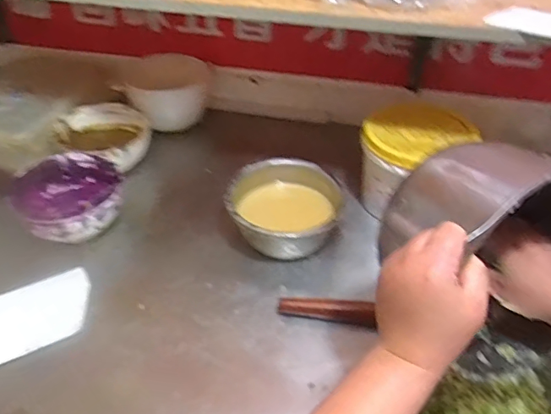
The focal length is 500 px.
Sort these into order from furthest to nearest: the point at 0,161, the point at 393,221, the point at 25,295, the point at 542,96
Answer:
the point at 542,96 > the point at 0,161 > the point at 25,295 > the point at 393,221

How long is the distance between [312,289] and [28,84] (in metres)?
0.78

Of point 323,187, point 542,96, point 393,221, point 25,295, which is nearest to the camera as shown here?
point 393,221

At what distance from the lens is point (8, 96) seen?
101.8cm

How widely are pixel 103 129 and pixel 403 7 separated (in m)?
0.66

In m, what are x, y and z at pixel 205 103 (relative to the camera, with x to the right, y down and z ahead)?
(-0.160, -0.237, 1.148)

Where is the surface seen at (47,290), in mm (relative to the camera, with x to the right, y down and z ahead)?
(-349, 129, 767)

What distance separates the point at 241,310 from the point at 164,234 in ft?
0.73

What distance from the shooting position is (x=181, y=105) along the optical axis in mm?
1116

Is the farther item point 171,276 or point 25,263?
point 25,263

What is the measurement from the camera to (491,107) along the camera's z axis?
3.456 feet

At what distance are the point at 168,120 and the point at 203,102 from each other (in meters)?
0.09

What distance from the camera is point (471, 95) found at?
3.497 feet

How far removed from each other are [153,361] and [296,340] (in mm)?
197

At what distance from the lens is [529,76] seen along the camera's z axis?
101.8 cm

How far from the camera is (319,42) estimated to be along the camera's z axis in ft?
3.56

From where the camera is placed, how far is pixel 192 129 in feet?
3.83

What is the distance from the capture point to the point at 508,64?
1.02m

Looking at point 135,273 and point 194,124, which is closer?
point 135,273

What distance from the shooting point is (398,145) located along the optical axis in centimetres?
81.6

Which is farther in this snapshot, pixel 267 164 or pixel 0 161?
pixel 0 161

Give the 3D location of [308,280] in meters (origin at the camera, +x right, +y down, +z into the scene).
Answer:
(0.054, 0.119, 0.797)

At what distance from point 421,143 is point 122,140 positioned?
624 millimetres
